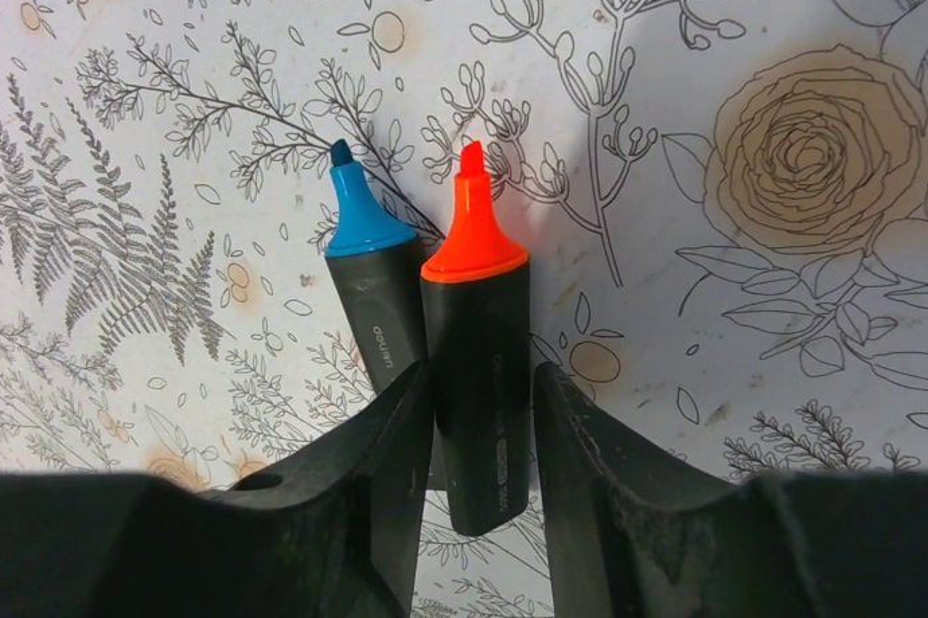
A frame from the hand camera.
* **the blue cap at [371, 231] depth along approach from fingertips (cm):** 2
* **the blue cap at [371, 231] lateral offset relative to the gripper (cm):** 3 left
* **the orange highlighter at [474, 274] camera depth (cm):** 13
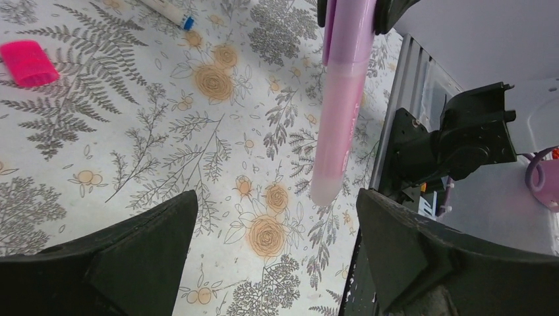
* **the pink highlighter at [348, 29] depth along approach from fingertips (cm):** 3
* **the pink highlighter at [348, 29] lateral offset relative to the gripper (cm):** 3 right
* **the pink cap at [29, 66] camera depth (cm):** 21
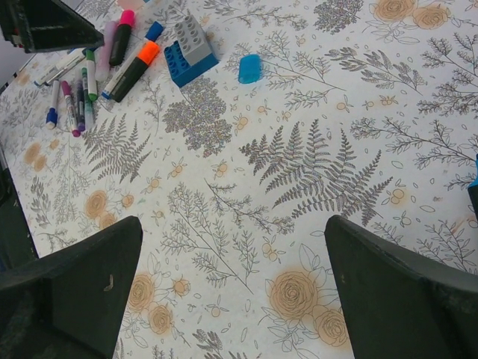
* **the orange cap at [149, 51] depth along approach from fingertips (cm):** 38
* **the orange cap at [149, 51] lateral offset relative to the gripper (cm):** 13 left
